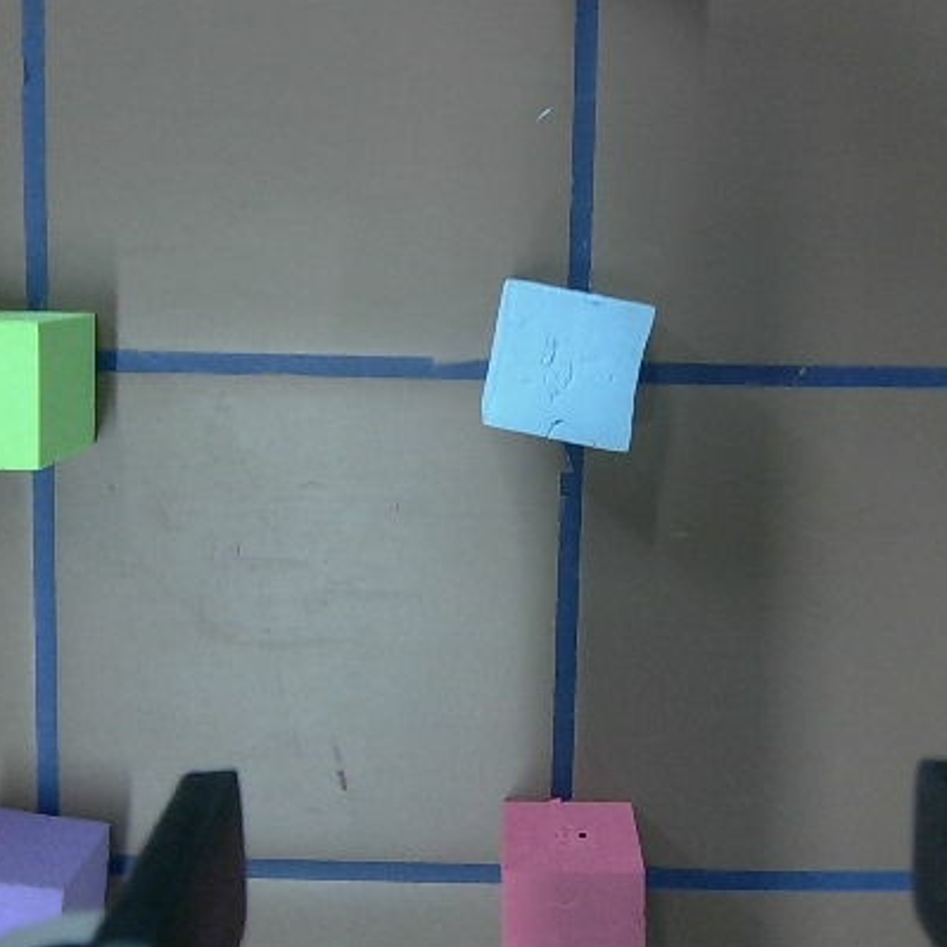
So if I just push forward from here, do I pass within 2 centimeters of the resting blue block? Yes or no?
Answer: No.
Tell me the along-axis distance from the gripper's tips to the resting blue block.
Answer: About 28.5 centimeters.
